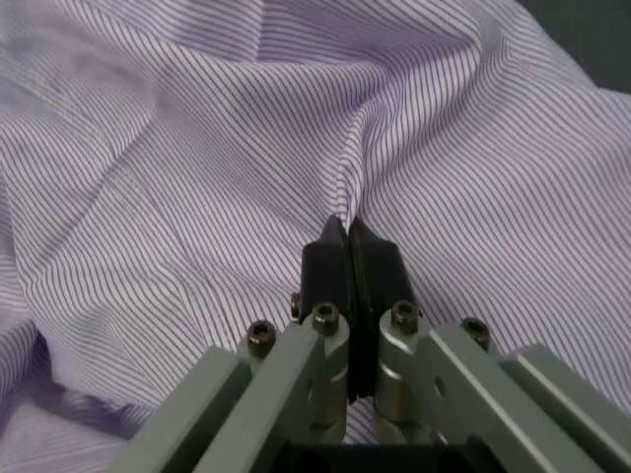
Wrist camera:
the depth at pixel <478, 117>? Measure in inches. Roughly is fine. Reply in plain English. From the viewpoint of this photo, pixel <478, 117> is 6 inches away.
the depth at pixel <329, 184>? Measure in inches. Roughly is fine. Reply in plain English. From the viewpoint of this photo, pixel <329, 184> is 6 inches away.
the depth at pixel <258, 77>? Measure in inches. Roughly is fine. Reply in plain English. From the viewpoint of this photo, pixel <258, 77> is 6 inches away.
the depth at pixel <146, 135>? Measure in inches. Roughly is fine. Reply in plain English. From the viewpoint of this photo, pixel <146, 135> is 7 inches away.
